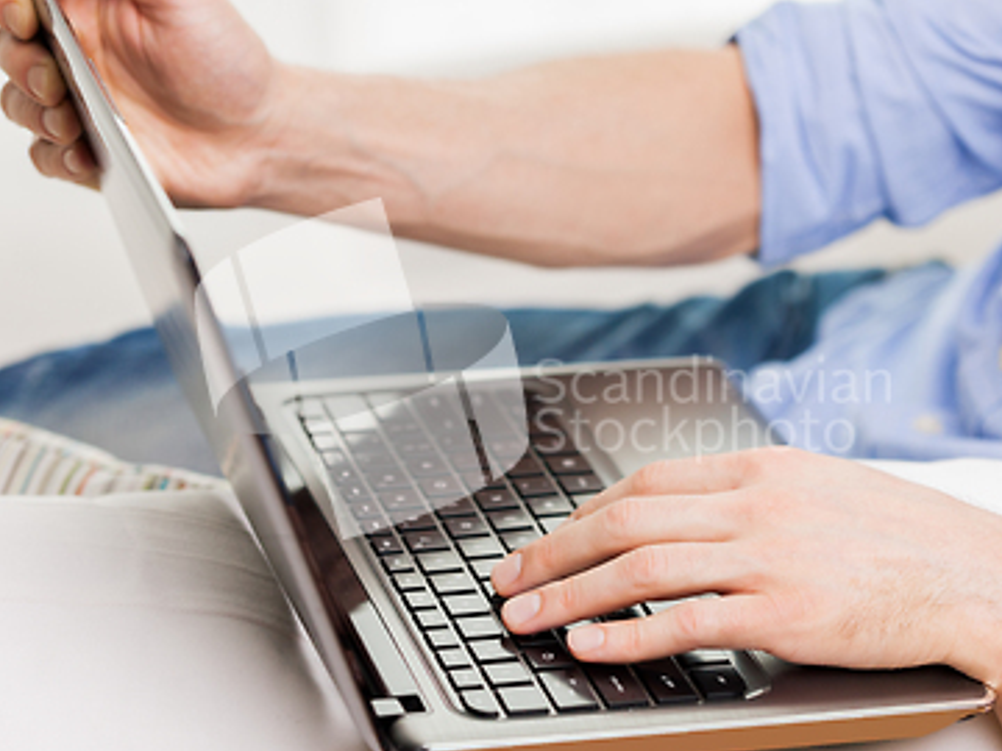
The denim jeans has a depth from the camera of 87.8 cm.
Looking at the laptop keyboard and the laptop lid, what sits nearer the lens is the laptop lid.
The distance from the camera to the point at (480, 471) is 68.9 cm.
Measured from the camera, the point at (1, 588) is 59.4 cm away.
